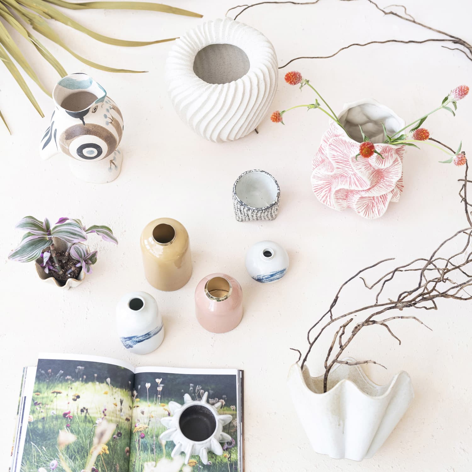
Prompt: Let me know the depth of the pink ruffled coral vase located at (361, 171). (Unit: feet)
Response: 4.5 ft

Prompt: what's the real distance the tan glossy ceramic vase located at (166, 254) to the painted ceramic vase with eye motif located at (85, 130)
(Unit: feet)
Response: 0.9 ft

Prompt: In terms of distance to the camera, which is greater: the spot at (122, 33) or the painted ceramic vase with eye motif located at (85, 130)?
Response: The spot at (122, 33)

Prompt: Can you tell how far the white vase with blue brushstroke located at (139, 323) is from the camera? (Unit: feet)
Response: 4.2 ft

